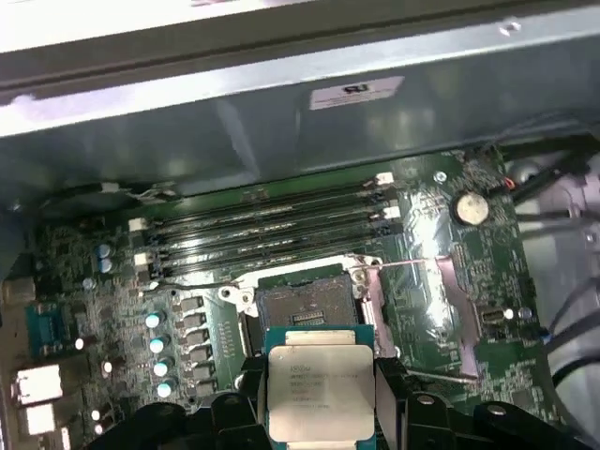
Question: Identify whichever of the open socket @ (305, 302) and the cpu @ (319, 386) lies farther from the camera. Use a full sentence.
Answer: As for the open socket @ (305, 302) and the cpu @ (319, 386), the farther away is the open socket.

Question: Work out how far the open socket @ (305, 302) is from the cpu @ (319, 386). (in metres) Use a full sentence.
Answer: A straight line from the open socket @ (305, 302) to the cpu @ (319, 386) would be 0.084 metres long.

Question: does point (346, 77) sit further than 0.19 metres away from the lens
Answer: no

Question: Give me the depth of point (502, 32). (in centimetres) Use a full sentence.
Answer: The depth of point (502, 32) is 8.8 centimetres.

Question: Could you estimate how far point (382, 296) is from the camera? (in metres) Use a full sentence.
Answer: Measured from the camera, point (382, 296) is 0.231 metres away.

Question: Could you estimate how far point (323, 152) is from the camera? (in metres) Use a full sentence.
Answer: From the viewpoint of this photo, point (323, 152) is 0.196 metres away.

